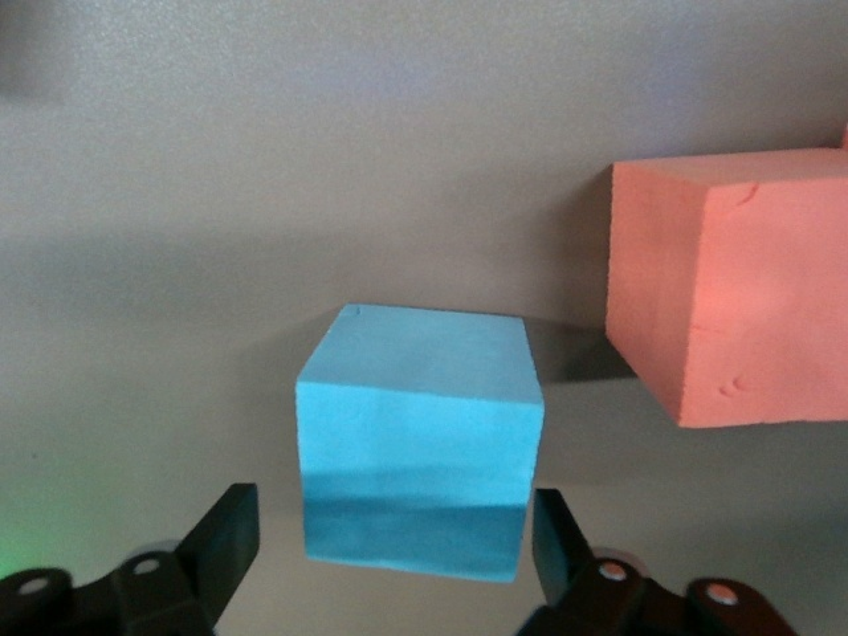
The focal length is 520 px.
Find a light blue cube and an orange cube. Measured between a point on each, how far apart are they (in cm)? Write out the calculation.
Light blue cube: pixel (418, 437), depth ≈ 12.7 cm
Orange cube: pixel (729, 285), depth ≈ 11.1 cm
Difference across the image ≈ 7.7 cm
Depth difference = 12.7 - 11.1 = 1.6 cm
Total distance = sqrt(difference across the image^2 + depth difference^2) = sqrt(7.7^2 + 1.6^2) = 7.9 cm
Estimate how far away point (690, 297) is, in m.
0.114
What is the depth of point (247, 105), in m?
0.152
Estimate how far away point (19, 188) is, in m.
0.163
